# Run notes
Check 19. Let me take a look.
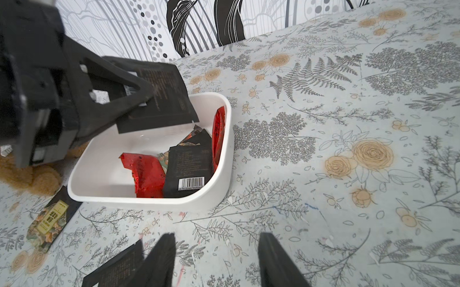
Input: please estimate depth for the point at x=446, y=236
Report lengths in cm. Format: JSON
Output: {"answer_cm": 18.8}
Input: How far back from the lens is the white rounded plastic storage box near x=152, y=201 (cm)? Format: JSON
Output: {"answer_cm": 21.1}
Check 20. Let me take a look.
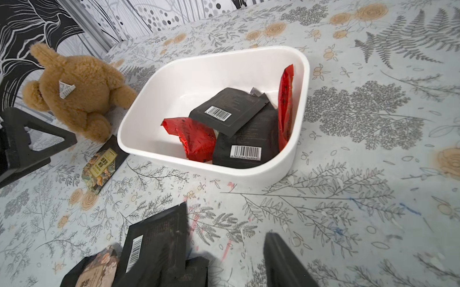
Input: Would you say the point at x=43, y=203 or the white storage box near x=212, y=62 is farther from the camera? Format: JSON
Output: {"answer": "point at x=43, y=203"}
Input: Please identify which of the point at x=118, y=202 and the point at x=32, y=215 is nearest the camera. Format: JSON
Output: {"answer": "point at x=118, y=202"}
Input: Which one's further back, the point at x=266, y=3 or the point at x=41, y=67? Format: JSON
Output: {"answer": "point at x=41, y=67"}
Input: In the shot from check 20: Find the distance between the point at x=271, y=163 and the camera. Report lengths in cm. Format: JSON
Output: {"answer_cm": 16.5}
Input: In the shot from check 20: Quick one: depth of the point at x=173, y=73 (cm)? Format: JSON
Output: {"answer_cm": 32.0}
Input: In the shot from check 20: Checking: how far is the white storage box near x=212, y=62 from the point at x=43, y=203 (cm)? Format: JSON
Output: {"answer_cm": 40.0}
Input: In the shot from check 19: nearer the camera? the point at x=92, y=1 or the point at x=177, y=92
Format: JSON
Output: {"answer": "point at x=177, y=92"}
